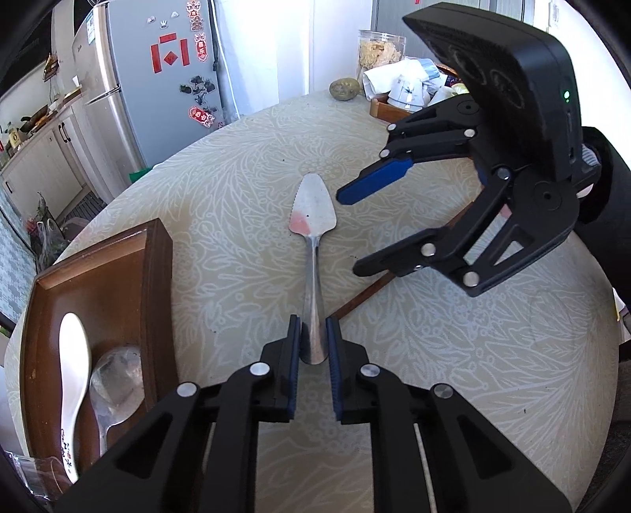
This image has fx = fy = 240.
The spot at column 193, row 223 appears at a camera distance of 19 centimetres.
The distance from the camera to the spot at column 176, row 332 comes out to 13 centimetres.
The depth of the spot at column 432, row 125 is 13 centimetres.
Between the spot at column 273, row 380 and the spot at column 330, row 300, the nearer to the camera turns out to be the spot at column 273, row 380.
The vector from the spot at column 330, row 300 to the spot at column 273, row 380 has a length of 8 centimetres.
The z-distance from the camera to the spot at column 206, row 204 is 20 centimetres.
